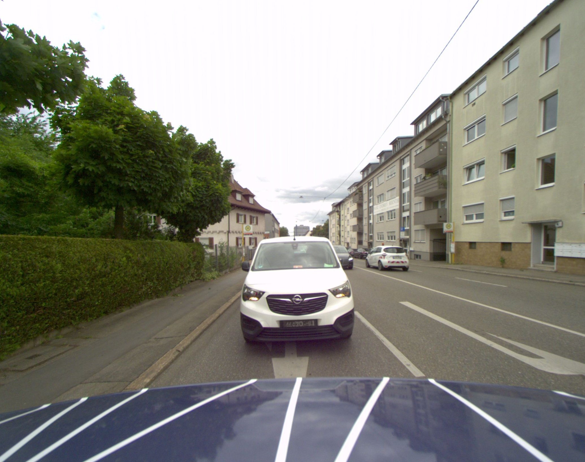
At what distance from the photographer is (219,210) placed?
10518 millimetres

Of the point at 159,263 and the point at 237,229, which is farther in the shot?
the point at 237,229

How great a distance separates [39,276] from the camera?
12.5 ft

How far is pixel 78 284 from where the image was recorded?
4439mm

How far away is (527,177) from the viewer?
45.9 feet

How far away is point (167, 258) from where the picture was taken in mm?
7624

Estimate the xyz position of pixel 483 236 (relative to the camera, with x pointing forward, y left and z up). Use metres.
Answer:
(17.07, -12.93, -0.42)

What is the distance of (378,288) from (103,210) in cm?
838

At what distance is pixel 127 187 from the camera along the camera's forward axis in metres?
5.58

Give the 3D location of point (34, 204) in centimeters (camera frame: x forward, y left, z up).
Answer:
(934, 897, 88)

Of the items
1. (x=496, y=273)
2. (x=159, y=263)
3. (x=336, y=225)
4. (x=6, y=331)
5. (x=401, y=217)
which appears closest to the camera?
(x=6, y=331)

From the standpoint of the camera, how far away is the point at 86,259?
474 cm

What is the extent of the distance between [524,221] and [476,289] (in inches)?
324

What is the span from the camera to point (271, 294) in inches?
143

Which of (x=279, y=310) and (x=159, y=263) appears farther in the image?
(x=159, y=263)

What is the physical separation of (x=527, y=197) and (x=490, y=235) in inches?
129

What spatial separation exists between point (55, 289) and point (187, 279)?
210 inches

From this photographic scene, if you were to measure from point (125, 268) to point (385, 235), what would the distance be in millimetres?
34076

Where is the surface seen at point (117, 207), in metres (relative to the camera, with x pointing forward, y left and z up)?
(5.62, 3.72, 0.48)

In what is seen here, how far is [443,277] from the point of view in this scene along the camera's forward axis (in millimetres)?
12360

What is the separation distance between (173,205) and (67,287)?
10.6ft

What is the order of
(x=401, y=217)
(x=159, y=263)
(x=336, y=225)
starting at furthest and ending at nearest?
(x=336, y=225) → (x=401, y=217) → (x=159, y=263)

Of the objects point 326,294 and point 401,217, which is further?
point 401,217
